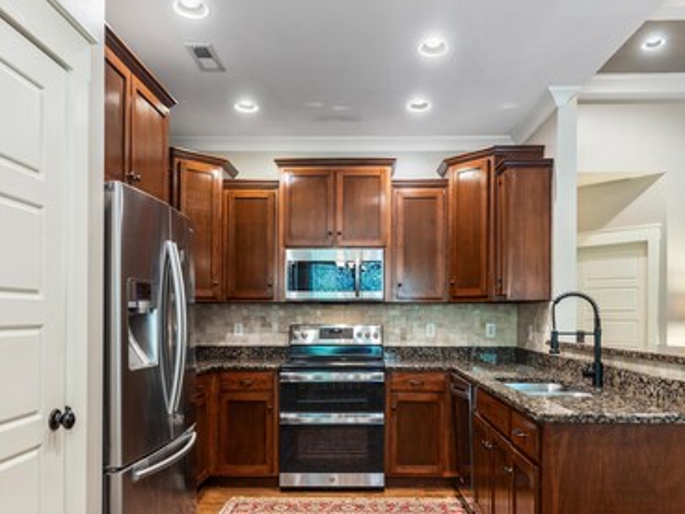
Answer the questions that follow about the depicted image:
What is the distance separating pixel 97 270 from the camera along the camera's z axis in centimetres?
193

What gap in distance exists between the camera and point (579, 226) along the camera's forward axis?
5951 mm

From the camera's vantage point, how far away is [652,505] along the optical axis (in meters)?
1.79

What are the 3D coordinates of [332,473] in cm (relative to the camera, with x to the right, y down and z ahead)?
(-8, 162, 368)

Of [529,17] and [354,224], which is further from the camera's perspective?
[354,224]

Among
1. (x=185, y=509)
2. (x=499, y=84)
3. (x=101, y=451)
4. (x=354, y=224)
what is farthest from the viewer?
(x=354, y=224)

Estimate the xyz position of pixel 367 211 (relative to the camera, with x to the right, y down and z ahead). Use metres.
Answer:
(0.21, -0.35, 4.22)

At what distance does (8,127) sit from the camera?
60.5 inches

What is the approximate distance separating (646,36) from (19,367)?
12.6 feet

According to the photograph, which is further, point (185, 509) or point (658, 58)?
point (658, 58)

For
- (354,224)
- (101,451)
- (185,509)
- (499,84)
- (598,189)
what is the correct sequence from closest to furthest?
(101,451) → (185,509) → (499,84) → (354,224) → (598,189)

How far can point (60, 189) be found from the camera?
1764 millimetres

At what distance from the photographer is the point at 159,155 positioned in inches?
109

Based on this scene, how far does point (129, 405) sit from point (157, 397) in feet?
0.65

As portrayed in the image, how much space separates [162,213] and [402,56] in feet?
5.67

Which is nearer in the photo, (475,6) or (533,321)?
(475,6)

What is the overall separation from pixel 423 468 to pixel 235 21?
10.5ft

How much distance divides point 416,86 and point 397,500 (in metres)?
2.86

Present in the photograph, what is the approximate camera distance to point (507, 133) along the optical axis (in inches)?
177

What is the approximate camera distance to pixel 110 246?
79.5 inches

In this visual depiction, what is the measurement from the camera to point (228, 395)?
3.85 m

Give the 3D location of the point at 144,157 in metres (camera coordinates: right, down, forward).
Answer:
(-0.95, -0.47, 2.57)

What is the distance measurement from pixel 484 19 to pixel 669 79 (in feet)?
6.49
